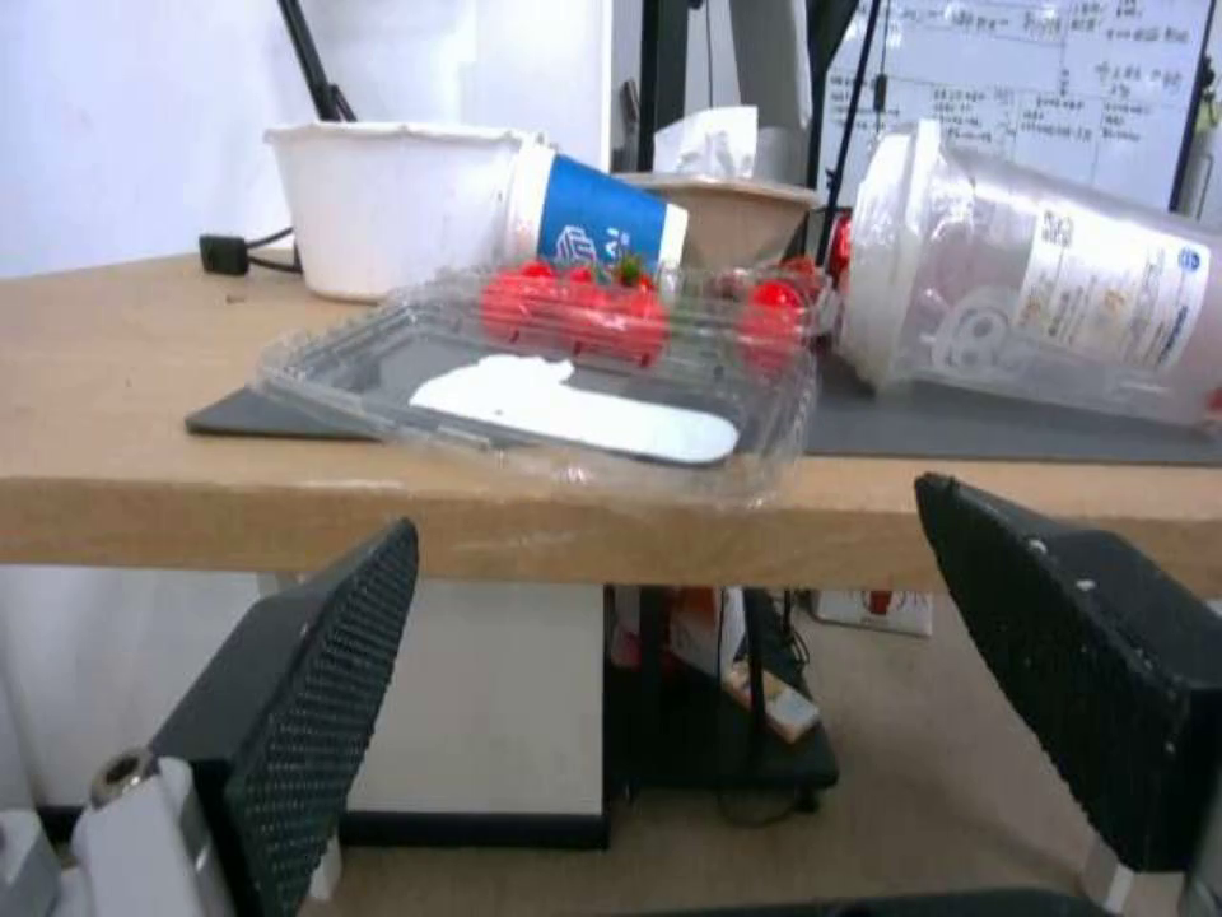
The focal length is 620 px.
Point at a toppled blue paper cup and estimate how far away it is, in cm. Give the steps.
Position in the image: (574, 212)
Edge pixels: (510, 201), (681, 208)
Span in the image = √((681 − 510)² + (208 − 201)²) = 171 px
Actual span ≈ 11.2 cm
Distance = focal length × actual span / span in the image = 620 × 11.2 / 171 = 40.6 cm
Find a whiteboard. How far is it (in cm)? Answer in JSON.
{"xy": [1067, 87], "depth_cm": 240.9}
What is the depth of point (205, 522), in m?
0.177
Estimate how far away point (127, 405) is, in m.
0.230
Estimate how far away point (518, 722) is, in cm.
96.9
